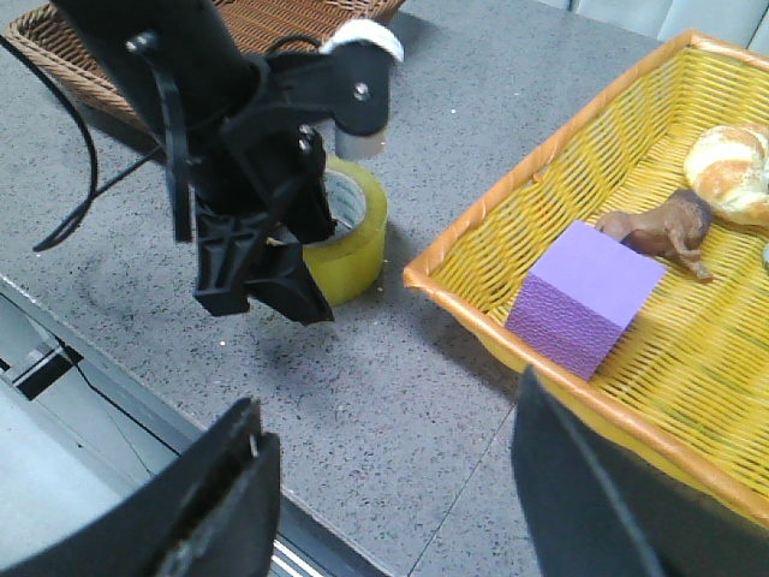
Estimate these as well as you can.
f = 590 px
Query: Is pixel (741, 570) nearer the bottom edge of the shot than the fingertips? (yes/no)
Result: Yes.
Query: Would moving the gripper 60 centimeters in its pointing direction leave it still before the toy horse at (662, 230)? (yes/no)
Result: No
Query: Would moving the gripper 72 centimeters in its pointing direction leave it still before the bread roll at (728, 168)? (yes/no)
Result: No
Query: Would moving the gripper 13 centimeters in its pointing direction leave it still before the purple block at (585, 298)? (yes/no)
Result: Yes
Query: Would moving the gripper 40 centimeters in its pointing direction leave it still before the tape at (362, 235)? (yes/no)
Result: No
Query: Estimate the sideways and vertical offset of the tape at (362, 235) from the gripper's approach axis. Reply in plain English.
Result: To center the tape at (362, 235) on the tool axis, the gripper moves 1.7 centimeters to the left and 4.1 centimeters down.
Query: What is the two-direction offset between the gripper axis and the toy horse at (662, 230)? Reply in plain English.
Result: To center the toy horse at (662, 230) on the tool axis, the gripper moves 19.3 centimeters to the right and 4.7 centimeters down.
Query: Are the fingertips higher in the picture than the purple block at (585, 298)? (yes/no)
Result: No.
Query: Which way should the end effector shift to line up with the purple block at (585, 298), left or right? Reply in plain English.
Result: In the photo, the purple block at (585, 298) is found to the right of the gripper.
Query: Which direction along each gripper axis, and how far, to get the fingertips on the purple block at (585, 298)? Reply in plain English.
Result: In the gripper's own frame, the offset from the fingertips to the purple block at (585, 298) is 10.8 centimeters to the right, 5.6 centimeters down and 20.3 centimeters forward.
